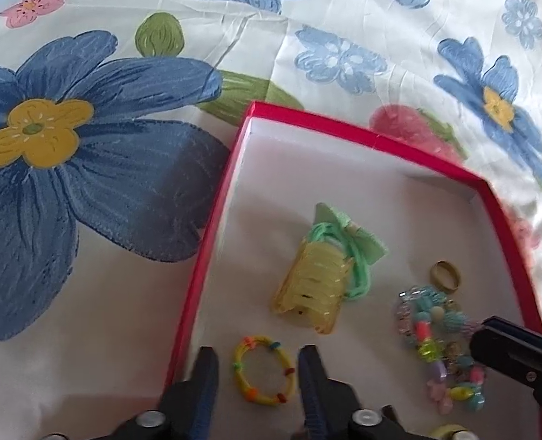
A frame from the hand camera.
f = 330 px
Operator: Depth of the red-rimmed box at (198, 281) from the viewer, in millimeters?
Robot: About 130 millimeters
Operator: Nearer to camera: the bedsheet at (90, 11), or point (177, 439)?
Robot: Point (177, 439)
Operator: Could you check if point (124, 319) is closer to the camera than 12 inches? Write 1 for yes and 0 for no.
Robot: 1
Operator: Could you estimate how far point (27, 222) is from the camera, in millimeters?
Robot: About 140 millimeters
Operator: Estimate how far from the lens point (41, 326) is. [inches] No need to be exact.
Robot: About 4 inches
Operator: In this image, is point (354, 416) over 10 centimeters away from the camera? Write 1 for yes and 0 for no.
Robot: 0
